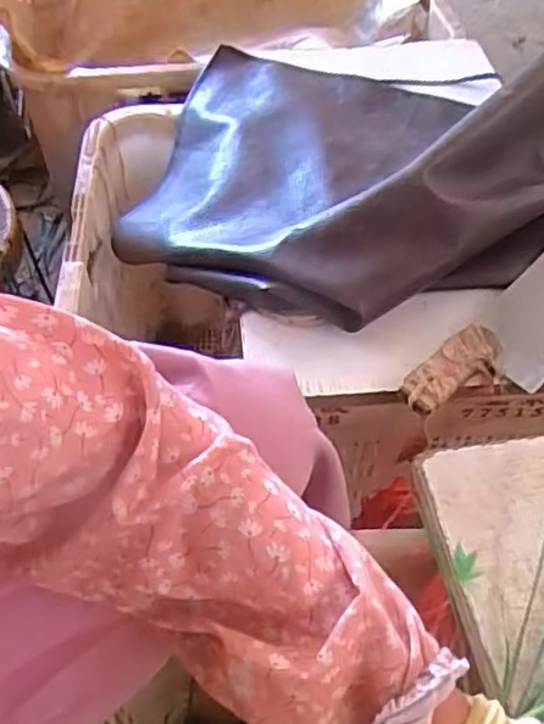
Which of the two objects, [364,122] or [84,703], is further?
[364,122]

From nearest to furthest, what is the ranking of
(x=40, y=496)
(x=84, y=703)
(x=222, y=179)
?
(x=40, y=496) → (x=84, y=703) → (x=222, y=179)

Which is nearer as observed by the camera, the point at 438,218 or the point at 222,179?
the point at 438,218

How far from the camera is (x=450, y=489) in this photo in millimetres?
548

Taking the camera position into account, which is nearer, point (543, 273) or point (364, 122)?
point (543, 273)

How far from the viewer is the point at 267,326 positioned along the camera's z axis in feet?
2.157

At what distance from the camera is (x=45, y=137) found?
1.081 meters

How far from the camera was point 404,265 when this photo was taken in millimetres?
651

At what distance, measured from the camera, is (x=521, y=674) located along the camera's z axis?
0.452m

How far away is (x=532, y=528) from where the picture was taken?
525 millimetres

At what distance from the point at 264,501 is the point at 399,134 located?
654 mm

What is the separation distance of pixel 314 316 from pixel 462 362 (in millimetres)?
134

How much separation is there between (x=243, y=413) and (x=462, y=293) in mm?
326

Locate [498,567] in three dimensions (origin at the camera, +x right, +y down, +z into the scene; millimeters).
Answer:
(163, 148, 507)

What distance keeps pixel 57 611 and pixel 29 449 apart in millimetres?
155

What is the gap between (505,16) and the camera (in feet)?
7.853

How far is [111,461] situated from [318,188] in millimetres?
495

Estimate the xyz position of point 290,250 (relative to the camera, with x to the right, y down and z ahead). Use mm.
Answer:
(17, -98, 649)

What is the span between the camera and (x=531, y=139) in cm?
83.0

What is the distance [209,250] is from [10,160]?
103.6 centimetres

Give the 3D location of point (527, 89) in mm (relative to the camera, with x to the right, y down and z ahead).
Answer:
(288, -305, 834)

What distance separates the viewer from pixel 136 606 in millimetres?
386

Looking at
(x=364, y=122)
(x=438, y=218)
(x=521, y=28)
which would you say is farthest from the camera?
(x=521, y=28)
